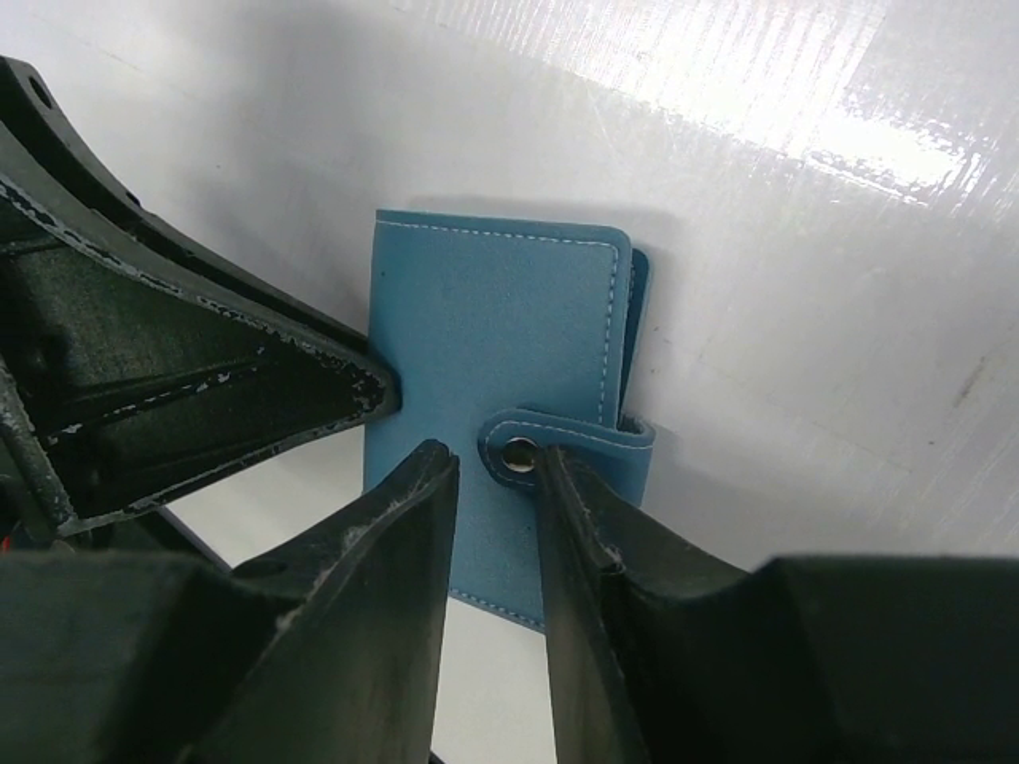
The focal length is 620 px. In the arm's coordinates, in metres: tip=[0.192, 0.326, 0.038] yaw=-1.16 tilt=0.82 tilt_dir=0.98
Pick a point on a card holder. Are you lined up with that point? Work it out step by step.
Card holder: at (503, 322)
Where the gripper would land if it went straight down: (503, 459)
Offset right in the image ~ -0.002 m
Offset up in the image ~ 0.033 m
Image right, in the arm's axes = (cos(yaw), sin(yaw)) = (cos(-1.16), sin(-1.16)) = (0.399, -0.917)
Image up, in the arm's axes = (-sin(yaw), cos(yaw)) = (0.917, 0.399)
Move = offset right * image right + offset up * image up = -0.002 * (0.399, -0.917) + 0.033 * (0.917, 0.399) = (0.029, 0.015) m
Target = tip + move = (0.192, 0.326) + (0.029, 0.015) = (0.221, 0.341) m
Distance to move = sqrt(0.029**2 + 0.015**2) = 0.033 m
Lined up (within 0.02 m)? 0.033 >= 0.02, so no
